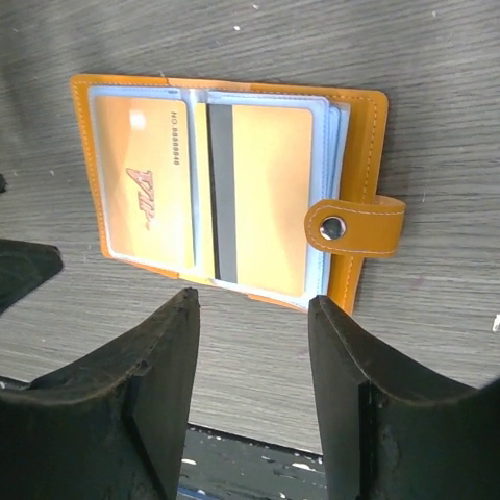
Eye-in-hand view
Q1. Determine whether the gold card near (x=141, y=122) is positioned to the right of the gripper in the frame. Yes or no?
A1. no

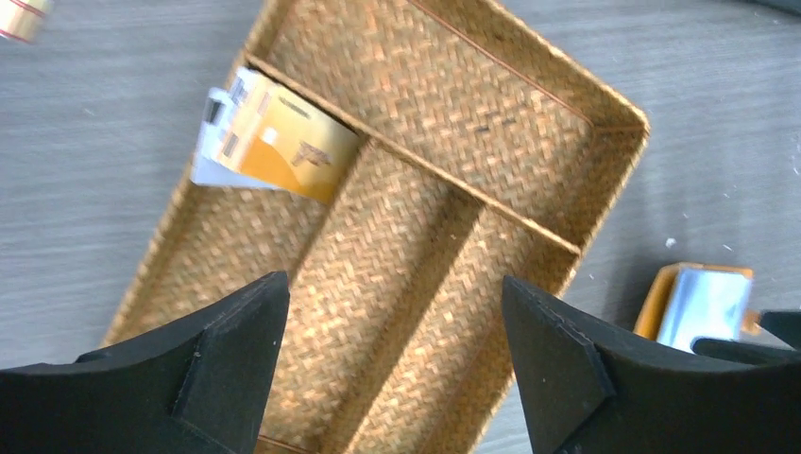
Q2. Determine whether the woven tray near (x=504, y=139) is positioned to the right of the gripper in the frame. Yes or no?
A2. yes

